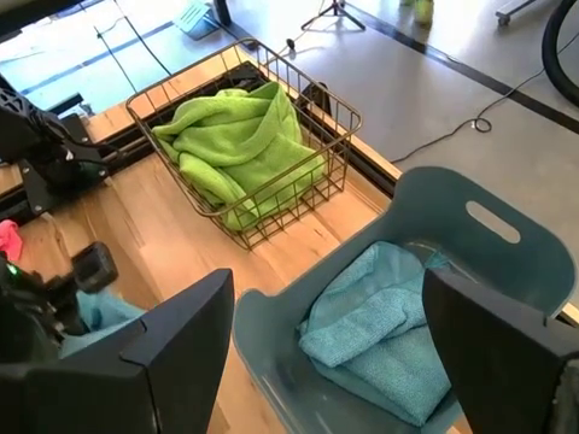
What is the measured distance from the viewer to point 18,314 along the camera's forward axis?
0.326 metres

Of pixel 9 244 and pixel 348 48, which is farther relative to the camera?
pixel 348 48

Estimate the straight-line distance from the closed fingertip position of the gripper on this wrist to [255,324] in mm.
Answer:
276

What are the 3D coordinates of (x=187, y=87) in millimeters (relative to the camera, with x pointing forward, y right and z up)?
(743, -193, 246)

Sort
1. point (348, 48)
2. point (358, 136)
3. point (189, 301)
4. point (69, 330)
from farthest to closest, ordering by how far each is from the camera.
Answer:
1. point (348, 48)
2. point (358, 136)
3. point (69, 330)
4. point (189, 301)

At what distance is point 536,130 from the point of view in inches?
66.52

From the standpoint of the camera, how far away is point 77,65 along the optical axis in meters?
2.618

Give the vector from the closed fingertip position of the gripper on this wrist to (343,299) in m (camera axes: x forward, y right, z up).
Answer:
(0.325, 0.047, -0.073)

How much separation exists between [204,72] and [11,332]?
58.3 centimetres

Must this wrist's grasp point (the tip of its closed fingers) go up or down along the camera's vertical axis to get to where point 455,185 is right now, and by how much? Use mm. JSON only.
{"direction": "up", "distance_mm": 51}

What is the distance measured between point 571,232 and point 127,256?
1501 mm

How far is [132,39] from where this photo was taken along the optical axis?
2.728 m

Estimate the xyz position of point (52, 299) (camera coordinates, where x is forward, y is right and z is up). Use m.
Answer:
(0.387, -0.234, -0.081)

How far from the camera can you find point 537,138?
1666 mm

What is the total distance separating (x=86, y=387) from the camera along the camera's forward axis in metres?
0.044

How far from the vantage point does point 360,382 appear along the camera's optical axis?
1.261ft

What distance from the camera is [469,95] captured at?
1892mm

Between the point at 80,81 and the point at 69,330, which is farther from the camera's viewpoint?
the point at 80,81

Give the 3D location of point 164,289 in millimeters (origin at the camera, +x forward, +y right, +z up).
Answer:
(508, -161, -94)

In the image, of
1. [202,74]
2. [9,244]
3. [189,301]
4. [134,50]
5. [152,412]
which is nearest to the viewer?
[152,412]

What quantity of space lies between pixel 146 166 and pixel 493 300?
25.44 inches

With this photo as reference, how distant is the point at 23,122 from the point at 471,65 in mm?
2097

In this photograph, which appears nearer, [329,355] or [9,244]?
[329,355]

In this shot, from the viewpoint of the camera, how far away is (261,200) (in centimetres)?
52.2

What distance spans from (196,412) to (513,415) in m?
0.060

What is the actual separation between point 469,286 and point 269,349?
0.330 meters

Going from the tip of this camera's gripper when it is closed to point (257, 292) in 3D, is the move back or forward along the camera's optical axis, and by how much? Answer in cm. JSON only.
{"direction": "forward", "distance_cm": 25.6}
